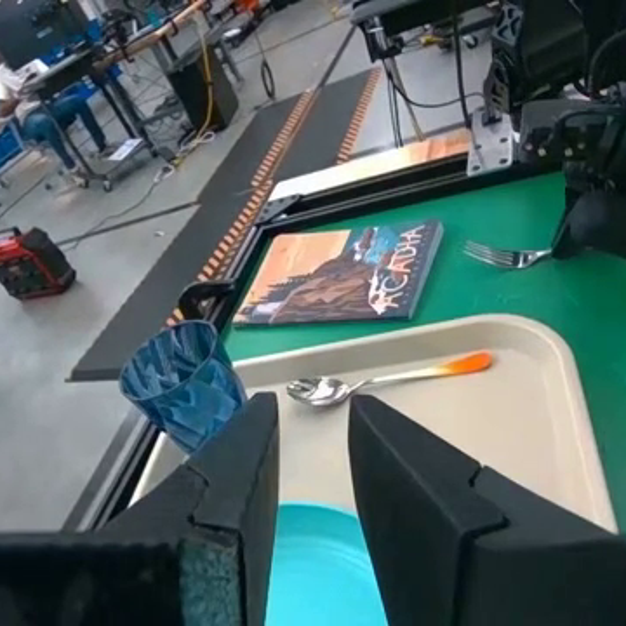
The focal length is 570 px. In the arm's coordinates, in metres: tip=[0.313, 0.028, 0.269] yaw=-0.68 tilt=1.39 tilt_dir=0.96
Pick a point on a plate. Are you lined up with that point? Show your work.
Plate: pixel (322, 592)
Going straight down, the gripper lands: below the image
Gap right in the image ~ -0.084 m
Gap up in the image ~ 0.150 m
Image right, in the arm's axes = (cos(yaw), sin(yaw)) = (cos(-0.68), sin(-0.68)) = (0.778, -0.629)
Image up, in the arm's axes = (-sin(yaw), cos(yaw)) = (0.629, 0.778)
Move = gap right * image right + gap up * image up = -0.084 * (0.778, -0.629) + 0.150 * (0.629, 0.778) = (0.029, 0.170) m
Goal = tip + move = (0.313, 0.028) + (0.029, 0.170) = (0.342, 0.198) m
Distance to move = sqrt(0.029**2 + 0.170**2) = 0.172 m
Lined up (within 0.02 m)? 0.172 >= 0.02, so no
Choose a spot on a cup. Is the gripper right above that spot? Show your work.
Cup: pixel (179, 409)
Going straight down, the gripper lands: below the image
Gap right in the image ~ -0.168 m
Gap up in the image ~ 0.286 m
Image right, in the arm's axes = (cos(yaw), sin(yaw)) = (cos(-0.68), sin(-0.68)) = (0.778, -0.629)
Image up, in the arm's axes = (-sin(yaw), cos(yaw)) = (0.629, 0.778)
Move = gap right * image right + gap up * image up = -0.168 * (0.778, -0.629) + 0.286 * (0.629, 0.778) = (0.049, 0.328) m
Goal = tip + move = (0.313, 0.028) + (0.049, 0.328) = (0.362, 0.356) m
Distance to move = sqrt(0.049**2 + 0.328**2) = 0.332 m
Lined up (within 0.02 m)? 0.332 >= 0.02, so no
